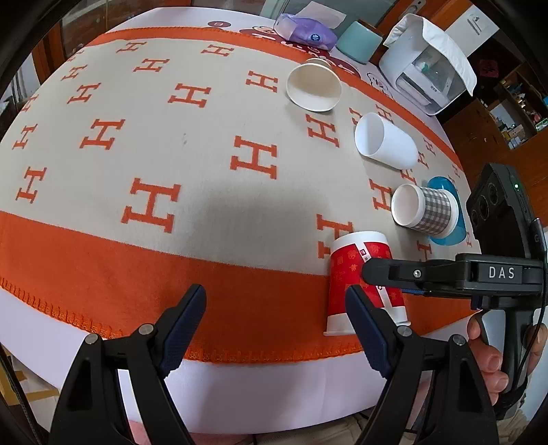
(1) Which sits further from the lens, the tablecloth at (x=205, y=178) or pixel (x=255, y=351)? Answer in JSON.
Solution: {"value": "tablecloth at (x=205, y=178)"}
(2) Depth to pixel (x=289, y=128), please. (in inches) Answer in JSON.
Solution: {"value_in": 9}
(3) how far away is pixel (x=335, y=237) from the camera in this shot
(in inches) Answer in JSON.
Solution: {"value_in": 8}
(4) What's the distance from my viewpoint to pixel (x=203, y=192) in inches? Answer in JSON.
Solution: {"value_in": 7}
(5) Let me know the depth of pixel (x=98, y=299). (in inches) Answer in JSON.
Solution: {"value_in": 5}
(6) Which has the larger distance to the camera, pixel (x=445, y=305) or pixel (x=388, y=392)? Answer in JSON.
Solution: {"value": "pixel (x=445, y=305)"}
